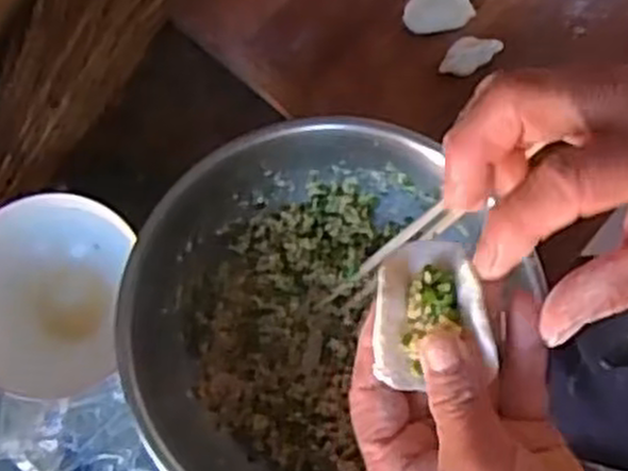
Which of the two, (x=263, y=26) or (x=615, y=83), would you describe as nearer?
(x=615, y=83)

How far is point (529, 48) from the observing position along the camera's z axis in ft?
2.146

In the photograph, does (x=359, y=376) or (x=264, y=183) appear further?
(x=264, y=183)

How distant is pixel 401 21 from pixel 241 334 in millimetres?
270

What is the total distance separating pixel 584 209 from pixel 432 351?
82 millimetres

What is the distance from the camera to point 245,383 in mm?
623

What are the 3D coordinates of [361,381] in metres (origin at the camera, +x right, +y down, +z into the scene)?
(0.019, 0.059, 0.339)

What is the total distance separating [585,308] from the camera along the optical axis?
0.965 feet

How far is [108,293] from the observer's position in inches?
24.96

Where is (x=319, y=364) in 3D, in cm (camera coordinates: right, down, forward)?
(0.4, 9.6, 63.0)

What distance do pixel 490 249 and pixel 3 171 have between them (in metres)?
0.432

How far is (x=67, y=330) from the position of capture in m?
0.620

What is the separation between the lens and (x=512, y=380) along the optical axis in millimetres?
336

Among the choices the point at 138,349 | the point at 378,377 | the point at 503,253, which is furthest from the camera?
the point at 138,349

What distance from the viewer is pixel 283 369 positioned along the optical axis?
2.063 feet

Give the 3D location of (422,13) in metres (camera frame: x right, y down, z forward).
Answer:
(0.083, -0.171, 0.646)

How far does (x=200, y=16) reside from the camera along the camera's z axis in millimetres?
656

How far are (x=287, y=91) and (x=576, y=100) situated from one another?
38.9 centimetres

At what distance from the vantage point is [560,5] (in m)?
0.664

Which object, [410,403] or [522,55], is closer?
[410,403]

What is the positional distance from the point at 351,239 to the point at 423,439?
1.058 feet

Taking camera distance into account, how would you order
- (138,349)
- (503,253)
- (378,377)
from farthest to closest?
(138,349) > (378,377) > (503,253)

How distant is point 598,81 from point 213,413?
411 mm
